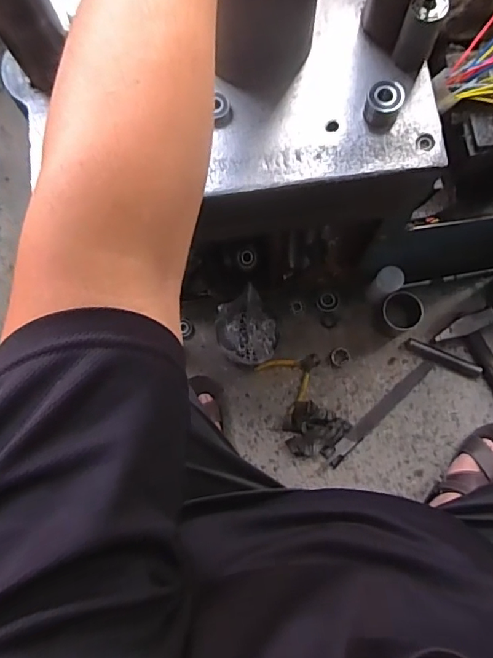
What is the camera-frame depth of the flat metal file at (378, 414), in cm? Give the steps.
Opposite edges: (336, 455), (430, 362)
True size across the line of sight ≈ 24.7 cm
Apparent size = √((430 - 336)² + (455 - 362)²) = 132 px
Focal length ≈ 490 px
Distance from the camera = focal length · true size / apparent size = 490 · 24.7 / 132 = 91.7 cm
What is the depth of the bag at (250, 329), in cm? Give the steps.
Opposite edges: (227, 302), (263, 362)
True size across the line of sight ≈ 12.9 cm
Apparent size = √((263 - 227)² + (362 - 302)²) = 70 px
Distance from the camera = focal length · true size / apparent size = 490 · 12.9 / 70 = 90.3 cm
